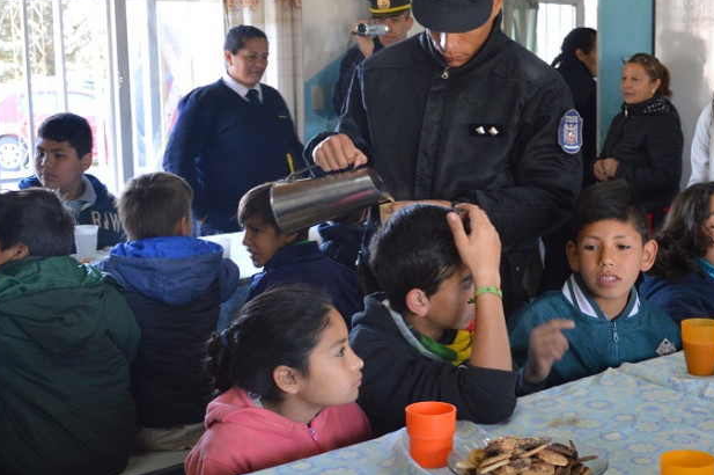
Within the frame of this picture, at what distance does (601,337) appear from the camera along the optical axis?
2.22 meters

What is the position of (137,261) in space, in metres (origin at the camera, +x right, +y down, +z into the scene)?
(-0.55, 0.06, 2.79)

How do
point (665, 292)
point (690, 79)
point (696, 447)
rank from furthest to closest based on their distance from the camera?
point (690, 79)
point (665, 292)
point (696, 447)

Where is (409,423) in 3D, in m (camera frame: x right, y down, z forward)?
(0.08, 0.27, 1.60)

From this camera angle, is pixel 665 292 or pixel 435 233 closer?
pixel 435 233

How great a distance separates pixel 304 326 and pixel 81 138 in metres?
2.32

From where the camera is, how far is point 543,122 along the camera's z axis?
2.45 m

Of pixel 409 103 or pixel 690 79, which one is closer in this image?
pixel 409 103

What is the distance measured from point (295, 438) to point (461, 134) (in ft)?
3.12

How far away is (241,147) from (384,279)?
114 inches

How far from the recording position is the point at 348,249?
295 cm

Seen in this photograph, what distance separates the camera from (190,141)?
4712mm

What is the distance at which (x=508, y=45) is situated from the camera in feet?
8.19

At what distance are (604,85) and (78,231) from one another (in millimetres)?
2807

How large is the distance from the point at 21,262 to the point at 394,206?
92 centimetres

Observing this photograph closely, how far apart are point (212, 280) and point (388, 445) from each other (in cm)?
129

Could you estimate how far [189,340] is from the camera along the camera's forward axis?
2869 mm

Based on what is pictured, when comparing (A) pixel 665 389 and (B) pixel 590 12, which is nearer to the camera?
(A) pixel 665 389

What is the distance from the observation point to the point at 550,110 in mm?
2447

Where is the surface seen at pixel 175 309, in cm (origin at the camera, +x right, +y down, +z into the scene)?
(-46, 19, 285)

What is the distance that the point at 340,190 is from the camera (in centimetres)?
227

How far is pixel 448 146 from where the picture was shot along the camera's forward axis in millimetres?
2482

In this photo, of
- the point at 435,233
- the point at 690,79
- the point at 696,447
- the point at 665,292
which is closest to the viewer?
the point at 696,447
